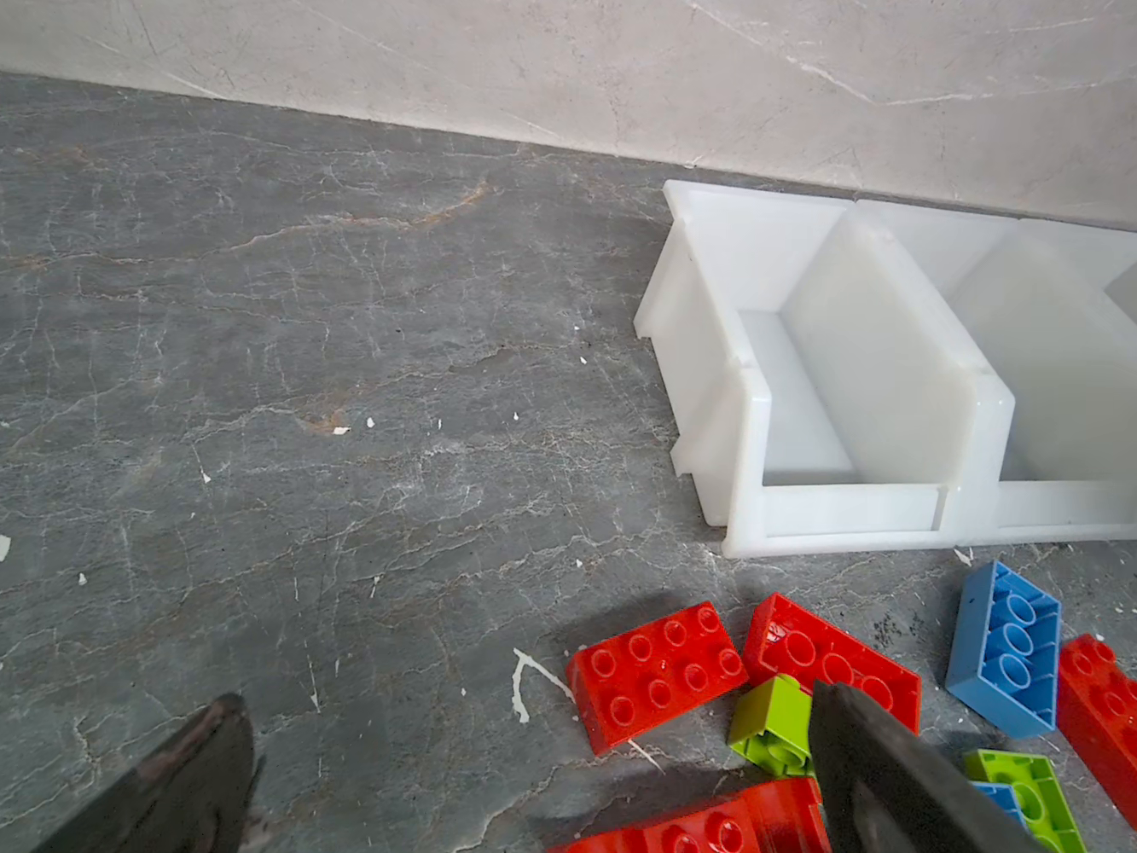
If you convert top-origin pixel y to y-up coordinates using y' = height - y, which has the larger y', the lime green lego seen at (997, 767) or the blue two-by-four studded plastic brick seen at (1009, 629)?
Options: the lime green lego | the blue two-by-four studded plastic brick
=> the blue two-by-four studded plastic brick
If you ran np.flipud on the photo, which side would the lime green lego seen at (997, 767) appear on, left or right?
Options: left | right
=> right
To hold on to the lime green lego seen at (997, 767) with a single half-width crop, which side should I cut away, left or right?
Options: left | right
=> left
